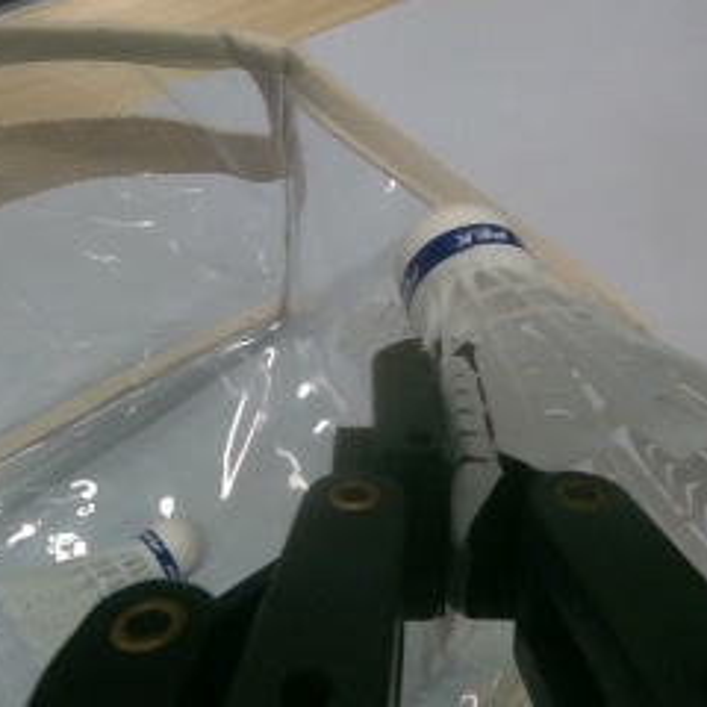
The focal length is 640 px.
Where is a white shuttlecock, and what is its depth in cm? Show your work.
Position in the image: (48, 596)
Opposite edges: (15, 620), (195, 531)
Span in pixels = √((195 - 15)² + (620 - 531)²) = 201 px
True span ≈ 8.7 cm
Depth = focal length × true span / span in pixels = 640 × 8.7 / 201 = 27.7 cm
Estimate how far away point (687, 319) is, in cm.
40.4
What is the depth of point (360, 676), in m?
0.049
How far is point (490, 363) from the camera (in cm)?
10.1
